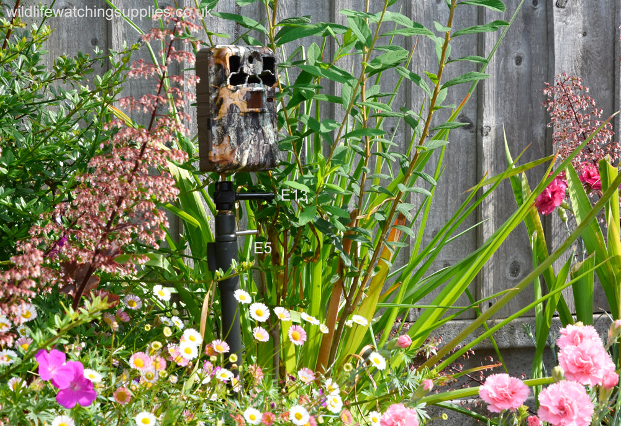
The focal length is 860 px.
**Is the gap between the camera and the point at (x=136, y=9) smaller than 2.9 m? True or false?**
true

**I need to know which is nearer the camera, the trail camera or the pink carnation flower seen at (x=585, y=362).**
The pink carnation flower is in front.

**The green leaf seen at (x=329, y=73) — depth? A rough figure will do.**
Close to 0.93 m.

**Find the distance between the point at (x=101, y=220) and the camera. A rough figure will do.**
Around 0.82 m.

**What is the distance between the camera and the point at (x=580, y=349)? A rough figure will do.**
About 0.78 m from the camera.

